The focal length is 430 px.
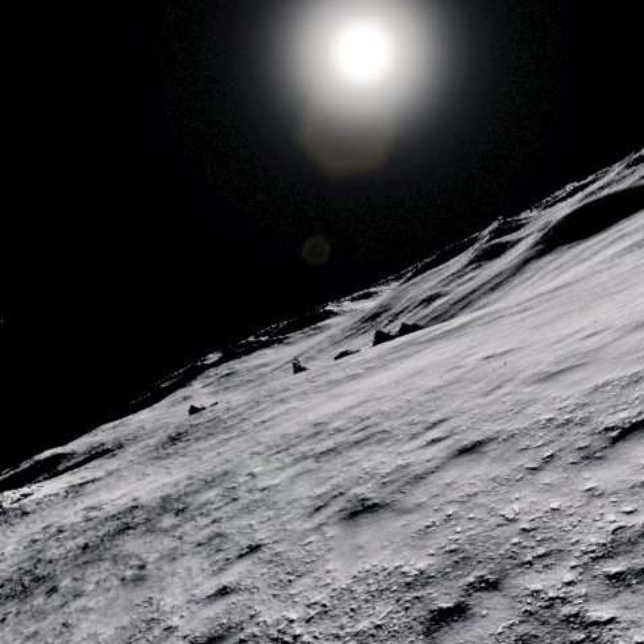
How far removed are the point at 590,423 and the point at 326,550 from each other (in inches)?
146

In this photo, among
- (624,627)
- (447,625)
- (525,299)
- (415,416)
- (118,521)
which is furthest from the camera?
(525,299)

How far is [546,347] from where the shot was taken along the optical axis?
32.6 ft

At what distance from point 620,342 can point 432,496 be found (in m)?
4.44

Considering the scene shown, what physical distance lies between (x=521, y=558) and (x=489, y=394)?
16.8ft

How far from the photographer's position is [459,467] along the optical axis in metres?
6.13

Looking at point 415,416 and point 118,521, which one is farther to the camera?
point 118,521

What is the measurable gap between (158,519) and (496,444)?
11.5 m

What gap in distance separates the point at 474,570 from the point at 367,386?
14.1m

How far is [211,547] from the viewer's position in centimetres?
860

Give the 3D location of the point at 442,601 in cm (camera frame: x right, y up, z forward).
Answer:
(101, -239, 386)

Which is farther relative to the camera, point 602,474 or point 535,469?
point 535,469

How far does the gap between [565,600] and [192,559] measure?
23.8ft

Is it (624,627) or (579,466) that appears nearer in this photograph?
(624,627)

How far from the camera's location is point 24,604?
11663mm

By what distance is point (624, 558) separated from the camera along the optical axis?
10.8 ft

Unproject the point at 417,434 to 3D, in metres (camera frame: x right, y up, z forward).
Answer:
(1.85, -2.20, 8.68)

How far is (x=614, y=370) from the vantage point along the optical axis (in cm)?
646

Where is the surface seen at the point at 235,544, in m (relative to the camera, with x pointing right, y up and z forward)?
(-1.61, -4.09, 8.05)

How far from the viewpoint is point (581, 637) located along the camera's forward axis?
9.45 ft

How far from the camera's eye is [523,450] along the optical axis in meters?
5.63

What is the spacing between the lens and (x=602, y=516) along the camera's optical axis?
3801 millimetres

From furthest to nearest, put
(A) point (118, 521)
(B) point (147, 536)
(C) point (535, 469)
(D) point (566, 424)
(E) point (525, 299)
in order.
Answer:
(E) point (525, 299), (A) point (118, 521), (B) point (147, 536), (D) point (566, 424), (C) point (535, 469)
